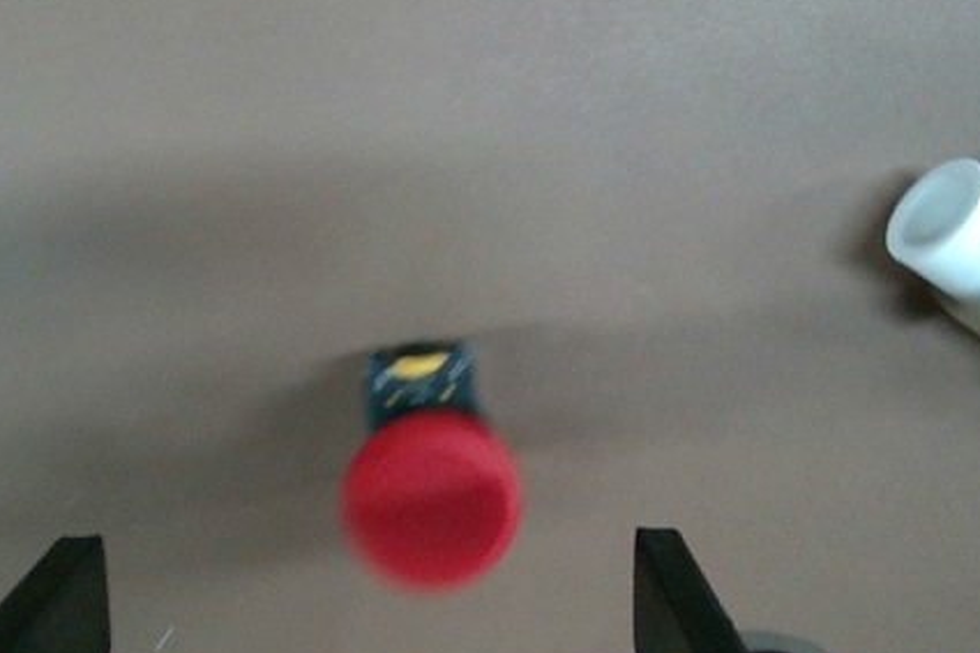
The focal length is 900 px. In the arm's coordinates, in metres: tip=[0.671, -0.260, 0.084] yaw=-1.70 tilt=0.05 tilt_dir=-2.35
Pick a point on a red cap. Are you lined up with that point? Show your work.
Red cap: at (432, 501)
Spot straight below the gripper: (378, 485)
Gap right in the image ≈ 0.013 m
Gap up in the image ≈ -0.004 m
Image right, in the arm's axes = (cos(yaw), sin(yaw)) = (cos(-1.70), sin(-1.70)) = (-0.129, -0.992)
Image up, in the arm's axes = (-sin(yaw), cos(yaw)) = (0.992, -0.129)
Move = gap right × image right + gap up × image up = 0.013 × (-0.129, -0.992) + (-0.004) × (0.992, -0.129) = (-0.006, -0.012) m
Target = tip + move = (0.671, -0.260) + (-0.006, -0.012) = (0.665, -0.272) m
Distance to move = √((-0.006)² + (-0.012)²) = 0.013 m
Lined up (within 0.02 m)? 0.013 < 0.02, so yes
